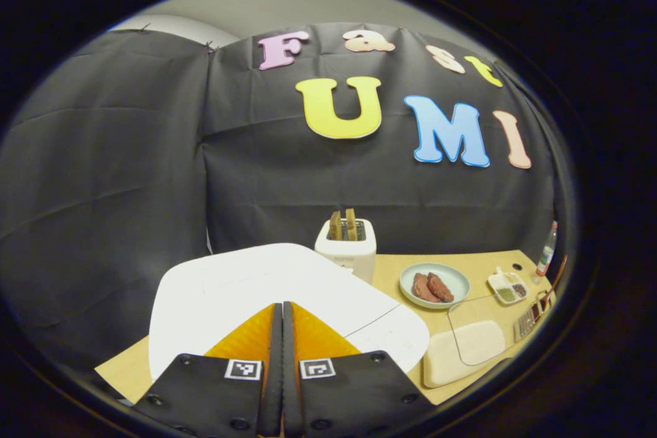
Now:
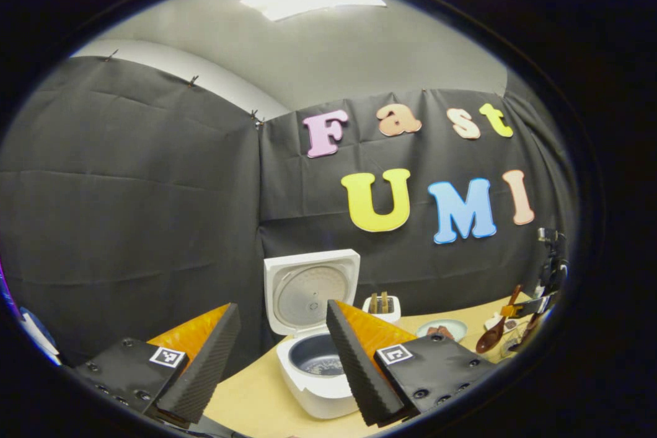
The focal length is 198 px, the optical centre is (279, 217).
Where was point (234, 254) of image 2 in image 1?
[170, 179]
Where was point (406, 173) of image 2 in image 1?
[376, 82]
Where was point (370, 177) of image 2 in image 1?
[331, 82]
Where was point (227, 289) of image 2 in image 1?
[163, 220]
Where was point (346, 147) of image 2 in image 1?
[305, 59]
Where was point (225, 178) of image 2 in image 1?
[162, 96]
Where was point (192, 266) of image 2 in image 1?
[117, 194]
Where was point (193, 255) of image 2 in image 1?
[117, 181]
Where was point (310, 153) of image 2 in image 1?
[263, 66]
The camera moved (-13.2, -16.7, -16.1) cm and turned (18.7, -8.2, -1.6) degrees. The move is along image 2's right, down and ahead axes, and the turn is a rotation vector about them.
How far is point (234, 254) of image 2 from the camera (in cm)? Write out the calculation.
Same point in image 1: (170, 179)
Lens distortion: too large to triangulate
Depth by eye ≈ 103.6 cm
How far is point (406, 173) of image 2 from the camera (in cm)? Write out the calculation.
Same point in image 1: (376, 82)
Lens distortion: too large to triangulate
Depth by eye ≈ 79.0 cm
